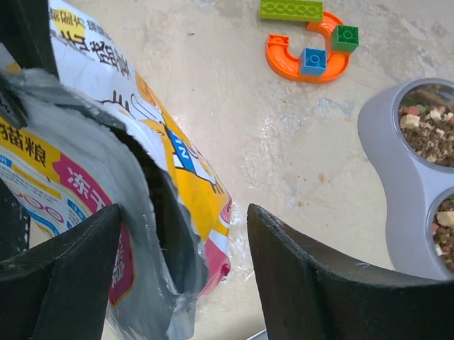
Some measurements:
The side-to-side move that centers the gripper on the green brick located at (346, 39) is twenty-four centimetres to the right.
The side-to-side move that centers the gripper on the orange toy located at (283, 63) is fifteen centimetres to the right.
